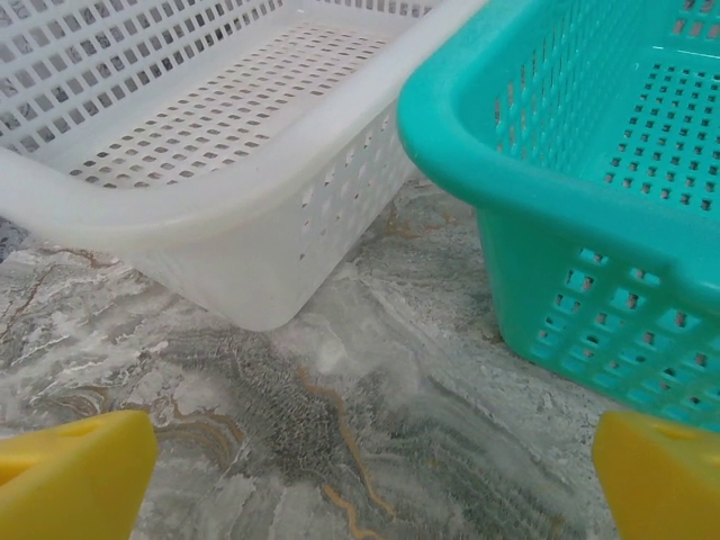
Question: Would pulling the teal basket seen at (564, 115) to the left bring it closer to the centre of the photo?
Options: no | yes
Answer: yes

Question: Because of the white basket seen at (208, 141), which side of the frame is the risky lane, left or right?
Options: left | right
Answer: left

